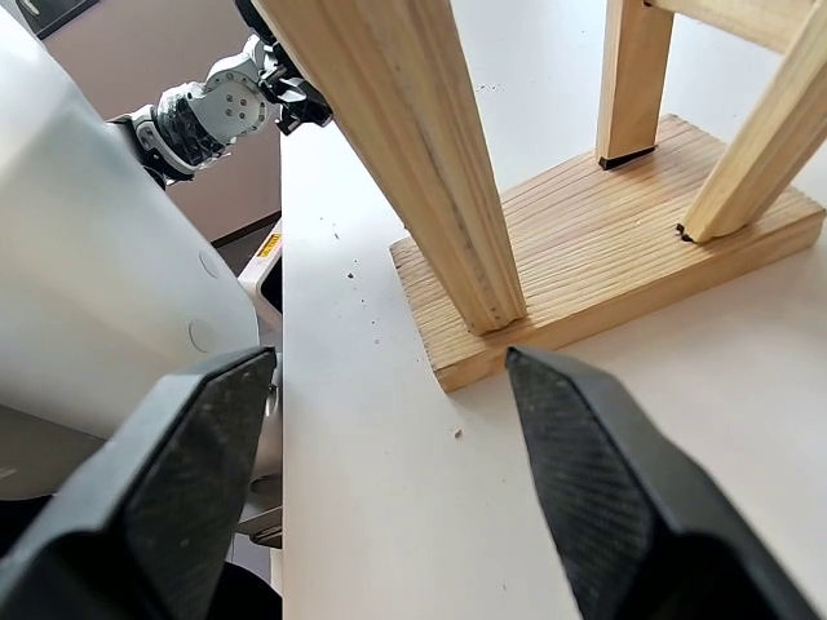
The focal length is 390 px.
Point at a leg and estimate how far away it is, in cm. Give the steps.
Location: (638, 29)
Endpoints: (602, 82), (661, 87)
Size in the image = √((661 − 602)² + (87 − 82)²) = 59 px
Physical size ≈ 3.6 cm
Depth = focal length × physical size ÷ size in the image = 390 × 3.6 ÷ 59 = 23.8 cm
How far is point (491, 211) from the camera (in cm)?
17.0
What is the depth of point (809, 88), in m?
0.149
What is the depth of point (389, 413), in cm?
27.3
